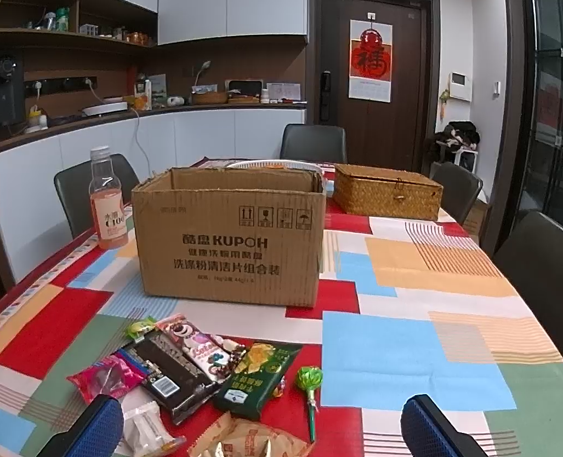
Operator: Could you figure out which of the spot at (x=300, y=35) and the spot at (x=347, y=339) is farther away? Return JSON.
Robot: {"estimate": "spot at (x=300, y=35)"}
Operator: What's the depth to the spot at (x=45, y=165) (cm)? Return JSON.
Robot: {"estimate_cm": 106.6}
Operator: Give the depth of the spot at (x=171, y=247) relative to the camera. (Unit: cm) Return JSON.
Robot: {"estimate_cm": 40.4}
